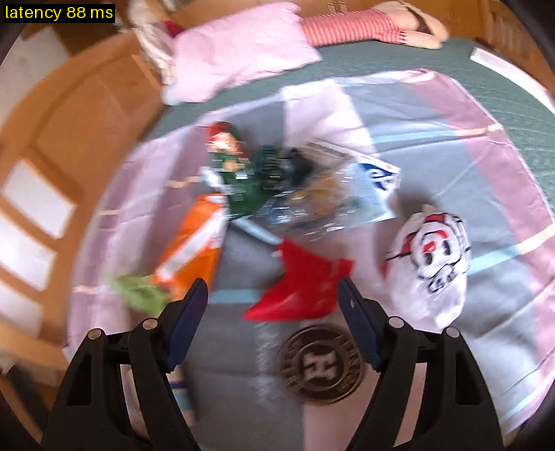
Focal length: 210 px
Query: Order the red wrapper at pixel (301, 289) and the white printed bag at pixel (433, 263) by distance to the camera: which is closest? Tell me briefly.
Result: The white printed bag, it seems.
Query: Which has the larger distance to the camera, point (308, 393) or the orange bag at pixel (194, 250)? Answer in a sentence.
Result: I think the orange bag at pixel (194, 250).
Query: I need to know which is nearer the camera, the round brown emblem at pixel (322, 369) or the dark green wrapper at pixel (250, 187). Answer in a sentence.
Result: The round brown emblem is nearer the lens.
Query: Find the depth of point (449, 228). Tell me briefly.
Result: Depth: 12.3 centimetres.
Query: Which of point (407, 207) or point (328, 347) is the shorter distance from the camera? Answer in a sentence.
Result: It's point (328, 347).
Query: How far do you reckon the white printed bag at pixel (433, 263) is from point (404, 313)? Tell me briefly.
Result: ~5.0 centimetres
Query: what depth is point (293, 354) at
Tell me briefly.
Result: Somewhere near 17.0 centimetres.
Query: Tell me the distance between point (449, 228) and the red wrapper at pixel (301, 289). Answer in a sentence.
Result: It's about 13.0 centimetres.
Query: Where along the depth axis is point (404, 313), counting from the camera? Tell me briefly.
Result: Somewhere near 14.1 centimetres.
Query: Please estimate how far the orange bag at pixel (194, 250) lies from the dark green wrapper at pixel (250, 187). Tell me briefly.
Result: Roughly 9.6 centimetres in a straight line.
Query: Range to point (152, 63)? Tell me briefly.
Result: Close to 61.7 centimetres.
